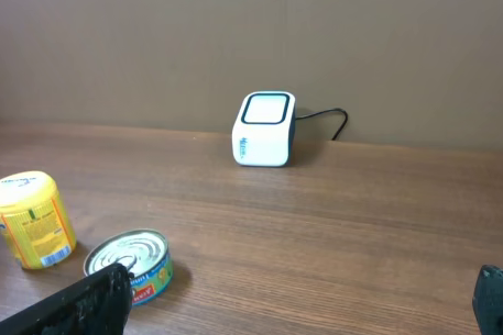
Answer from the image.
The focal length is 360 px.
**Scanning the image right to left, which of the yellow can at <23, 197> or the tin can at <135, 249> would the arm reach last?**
The yellow can.

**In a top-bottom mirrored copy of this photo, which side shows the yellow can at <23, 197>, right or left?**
Left.

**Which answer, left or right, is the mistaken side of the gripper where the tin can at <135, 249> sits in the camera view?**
Right.

